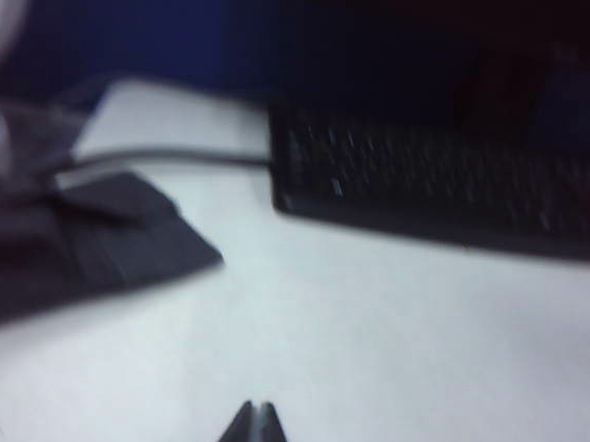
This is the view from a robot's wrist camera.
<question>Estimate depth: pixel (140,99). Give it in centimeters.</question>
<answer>48.8 cm</answer>
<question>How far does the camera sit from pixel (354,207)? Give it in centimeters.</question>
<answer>36.2 cm</answer>
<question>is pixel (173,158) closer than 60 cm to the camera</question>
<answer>Yes</answer>
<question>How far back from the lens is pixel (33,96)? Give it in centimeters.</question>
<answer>53.7 cm</answer>
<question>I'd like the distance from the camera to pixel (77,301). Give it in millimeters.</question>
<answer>244 mm</answer>
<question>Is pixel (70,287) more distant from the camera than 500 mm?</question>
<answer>No</answer>
